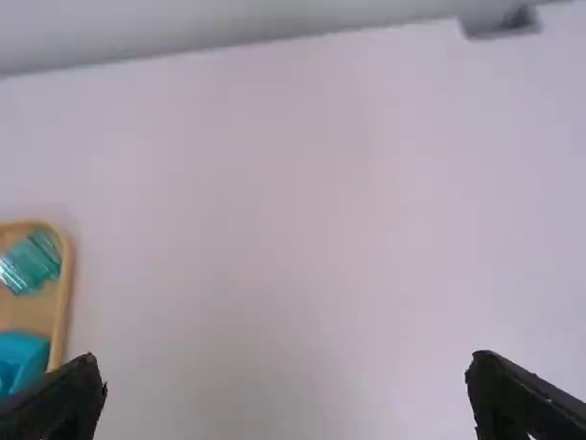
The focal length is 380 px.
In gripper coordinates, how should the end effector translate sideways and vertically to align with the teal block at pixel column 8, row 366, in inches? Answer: left by 6.3 in and down by 3.6 in
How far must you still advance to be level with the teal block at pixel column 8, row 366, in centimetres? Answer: 9.1 cm
